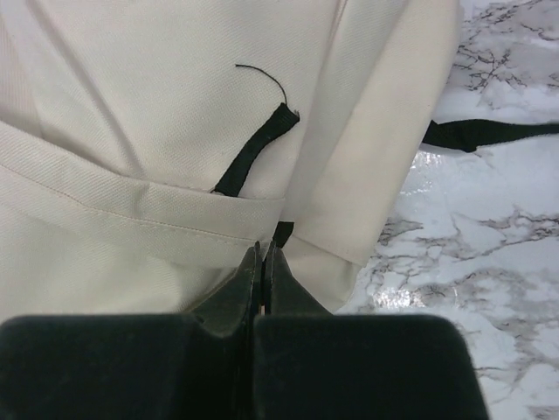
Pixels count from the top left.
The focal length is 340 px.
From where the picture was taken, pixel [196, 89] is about 14.5 centimeters away.
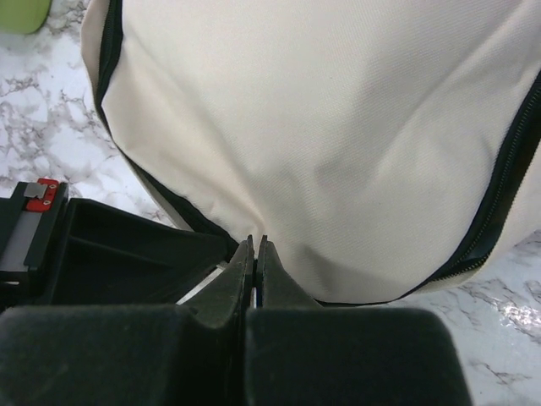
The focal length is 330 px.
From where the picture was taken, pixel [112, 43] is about 21.4 centimeters away.
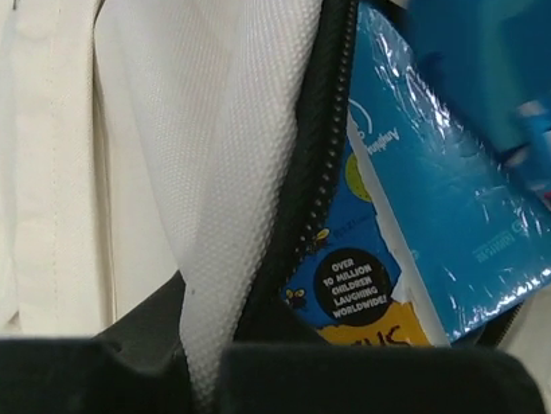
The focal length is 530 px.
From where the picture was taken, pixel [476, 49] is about 17.6 centimeters away.
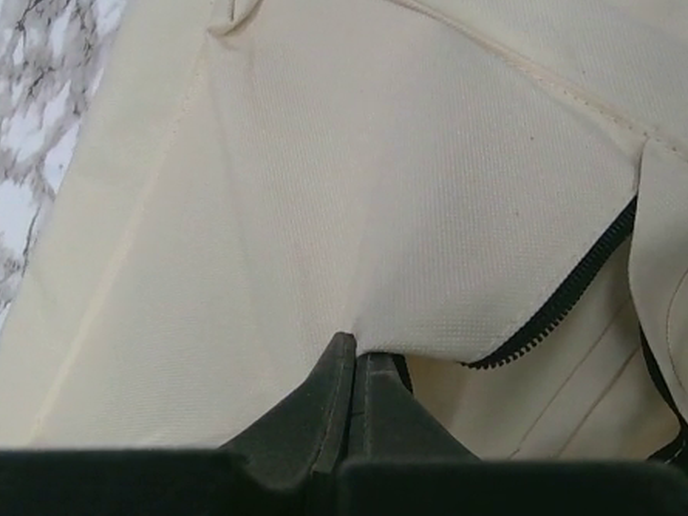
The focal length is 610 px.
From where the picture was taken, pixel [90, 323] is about 26.8 centimeters away.
